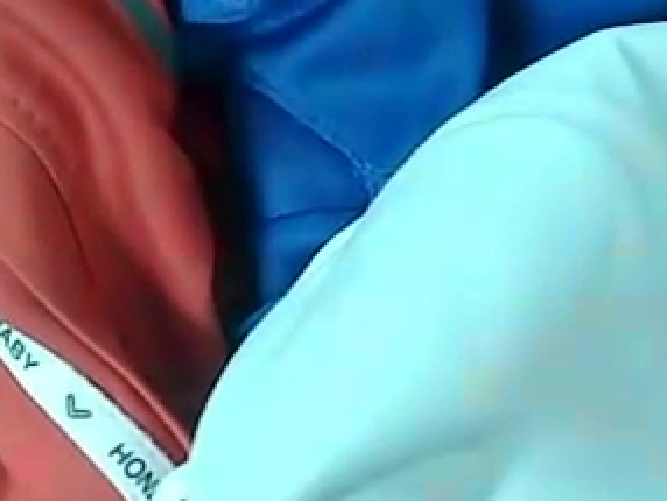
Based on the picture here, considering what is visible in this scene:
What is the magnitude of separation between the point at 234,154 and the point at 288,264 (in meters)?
0.023

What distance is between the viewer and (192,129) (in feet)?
0.649

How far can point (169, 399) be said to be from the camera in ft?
0.577

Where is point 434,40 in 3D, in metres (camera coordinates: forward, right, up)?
(0.187, 0.018, 0.036)

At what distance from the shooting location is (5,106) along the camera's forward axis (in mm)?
168

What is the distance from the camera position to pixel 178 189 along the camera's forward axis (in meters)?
0.177

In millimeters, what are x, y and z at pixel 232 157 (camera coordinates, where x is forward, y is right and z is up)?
(200, -19, 18)

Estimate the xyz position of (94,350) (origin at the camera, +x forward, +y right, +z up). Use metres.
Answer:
(0.169, -0.039, -0.016)

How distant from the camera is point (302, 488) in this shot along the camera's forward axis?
0.125 m

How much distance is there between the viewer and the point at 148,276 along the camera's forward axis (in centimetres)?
18.2

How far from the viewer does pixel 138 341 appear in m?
0.179

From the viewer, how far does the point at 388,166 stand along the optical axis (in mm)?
189

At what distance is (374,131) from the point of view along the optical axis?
0.190 metres
